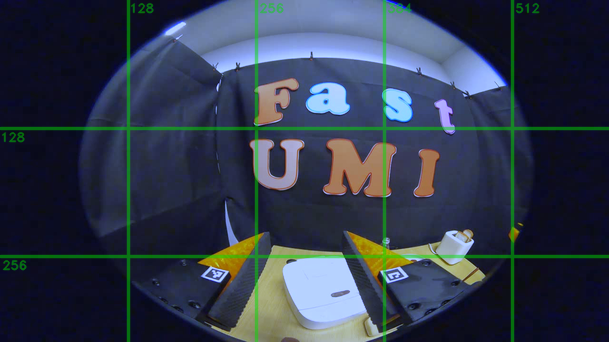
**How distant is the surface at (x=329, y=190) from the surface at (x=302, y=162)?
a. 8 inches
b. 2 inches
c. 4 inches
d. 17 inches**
a

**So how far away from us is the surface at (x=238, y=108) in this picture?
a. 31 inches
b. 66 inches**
a

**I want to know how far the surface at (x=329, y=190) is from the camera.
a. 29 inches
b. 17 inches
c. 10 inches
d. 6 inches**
a

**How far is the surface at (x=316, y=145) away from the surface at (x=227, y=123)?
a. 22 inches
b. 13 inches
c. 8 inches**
a

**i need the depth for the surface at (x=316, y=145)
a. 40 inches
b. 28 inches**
b

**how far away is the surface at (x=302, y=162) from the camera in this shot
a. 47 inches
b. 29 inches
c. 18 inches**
b

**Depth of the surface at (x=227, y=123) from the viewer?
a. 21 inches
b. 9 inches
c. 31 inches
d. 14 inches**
c

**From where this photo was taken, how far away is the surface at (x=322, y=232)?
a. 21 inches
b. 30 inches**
b

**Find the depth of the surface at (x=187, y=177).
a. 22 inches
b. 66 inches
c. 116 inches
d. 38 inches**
a

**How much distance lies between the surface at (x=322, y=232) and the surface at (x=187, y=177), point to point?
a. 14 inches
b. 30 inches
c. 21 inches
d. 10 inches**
b

